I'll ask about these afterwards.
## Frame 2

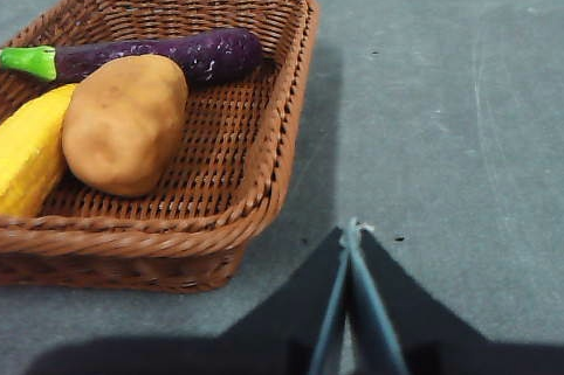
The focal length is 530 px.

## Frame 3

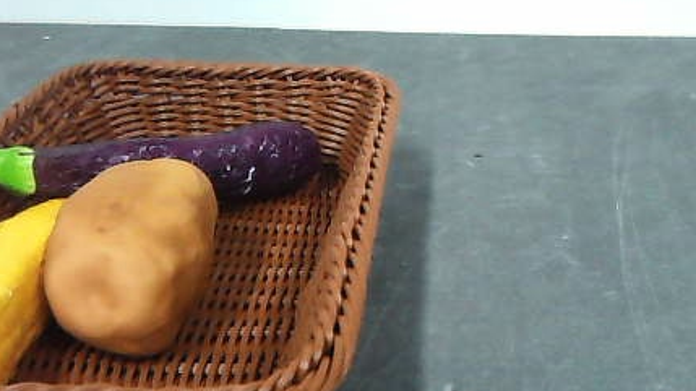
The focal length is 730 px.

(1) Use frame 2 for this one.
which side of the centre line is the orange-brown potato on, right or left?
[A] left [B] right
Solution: A
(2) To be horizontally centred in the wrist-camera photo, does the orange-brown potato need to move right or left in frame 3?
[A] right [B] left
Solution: A
